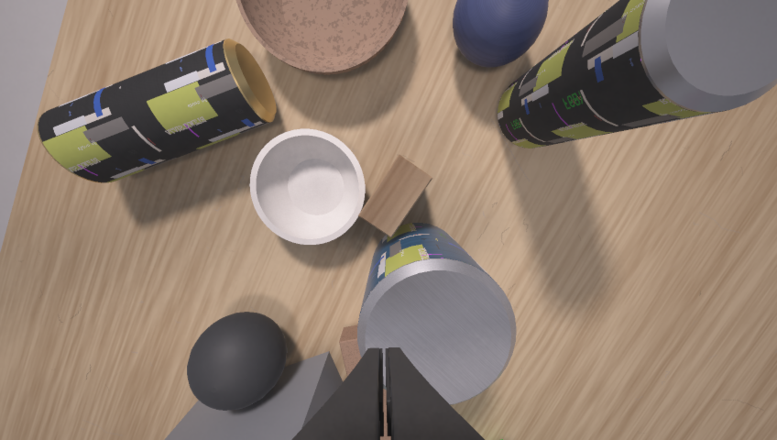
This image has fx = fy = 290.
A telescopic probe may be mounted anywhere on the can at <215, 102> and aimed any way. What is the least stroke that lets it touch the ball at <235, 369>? 0.120 m
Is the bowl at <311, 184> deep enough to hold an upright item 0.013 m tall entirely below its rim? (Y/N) Y
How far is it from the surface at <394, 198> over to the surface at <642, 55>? 0.119 m
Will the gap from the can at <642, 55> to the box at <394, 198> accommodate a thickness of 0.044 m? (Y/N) Y
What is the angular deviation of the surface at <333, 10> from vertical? 90 deg
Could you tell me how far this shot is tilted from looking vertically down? 9 deg
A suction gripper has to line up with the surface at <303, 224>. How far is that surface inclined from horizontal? 50 deg
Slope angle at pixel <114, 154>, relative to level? 44 deg
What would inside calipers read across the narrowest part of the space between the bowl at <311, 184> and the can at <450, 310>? 0.025 m
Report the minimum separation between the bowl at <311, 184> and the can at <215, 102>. 0.012 m
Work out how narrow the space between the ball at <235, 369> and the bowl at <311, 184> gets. 0.064 m
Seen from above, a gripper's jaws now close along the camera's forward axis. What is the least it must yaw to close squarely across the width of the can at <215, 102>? 19 deg
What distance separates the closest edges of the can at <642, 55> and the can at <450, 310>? 0.084 m
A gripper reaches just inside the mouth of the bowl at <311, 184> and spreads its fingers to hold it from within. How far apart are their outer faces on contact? 0.073 m
